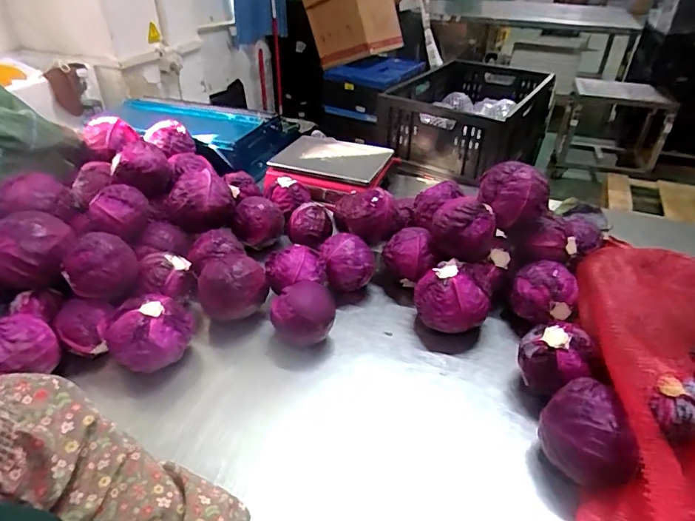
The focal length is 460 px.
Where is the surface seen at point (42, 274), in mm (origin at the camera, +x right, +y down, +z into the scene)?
(-520, 25, 790)

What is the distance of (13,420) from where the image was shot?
0.31m

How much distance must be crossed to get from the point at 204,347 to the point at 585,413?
0.63 metres

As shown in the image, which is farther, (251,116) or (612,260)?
(251,116)

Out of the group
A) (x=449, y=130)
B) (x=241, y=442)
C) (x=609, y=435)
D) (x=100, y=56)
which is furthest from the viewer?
(x=100, y=56)

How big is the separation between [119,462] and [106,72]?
1.74 m

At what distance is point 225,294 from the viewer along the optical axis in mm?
855

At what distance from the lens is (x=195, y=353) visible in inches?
33.24

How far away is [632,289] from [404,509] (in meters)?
0.51

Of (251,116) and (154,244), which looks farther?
(251,116)

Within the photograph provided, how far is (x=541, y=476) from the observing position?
649mm

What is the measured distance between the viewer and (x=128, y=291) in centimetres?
79.2

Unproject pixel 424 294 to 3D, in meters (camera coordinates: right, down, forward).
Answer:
(0.141, 0.062, 0.856)

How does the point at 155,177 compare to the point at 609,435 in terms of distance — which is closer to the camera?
the point at 609,435

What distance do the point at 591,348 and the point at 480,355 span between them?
7.41 inches

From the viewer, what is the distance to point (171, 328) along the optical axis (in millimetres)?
763

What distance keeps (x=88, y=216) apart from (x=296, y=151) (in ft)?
1.95

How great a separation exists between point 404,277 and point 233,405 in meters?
0.41

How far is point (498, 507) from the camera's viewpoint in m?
0.63

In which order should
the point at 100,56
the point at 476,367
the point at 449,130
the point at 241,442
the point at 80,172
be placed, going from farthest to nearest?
the point at 100,56 → the point at 449,130 → the point at 80,172 → the point at 476,367 → the point at 241,442

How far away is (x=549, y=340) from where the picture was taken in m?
0.71

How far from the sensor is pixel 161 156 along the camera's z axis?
1.04 meters

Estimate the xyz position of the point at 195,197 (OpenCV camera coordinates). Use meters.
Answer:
(-0.320, -0.133, 0.974)
